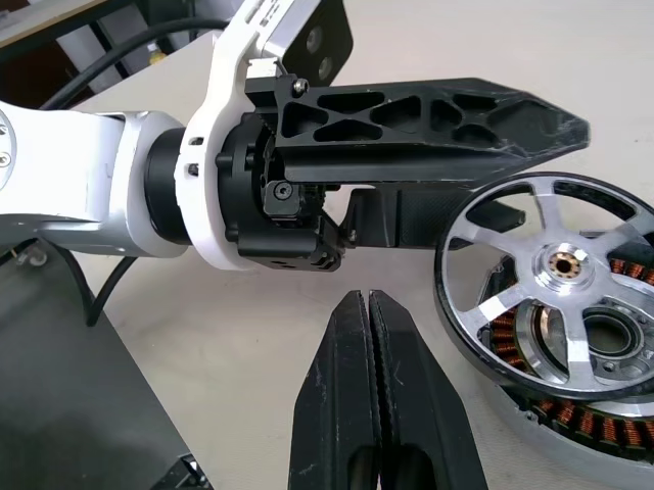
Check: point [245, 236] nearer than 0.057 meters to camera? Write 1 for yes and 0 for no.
0

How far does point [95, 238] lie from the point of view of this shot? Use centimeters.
about 14.4 centimeters

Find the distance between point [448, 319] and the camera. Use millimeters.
about 124 millimeters

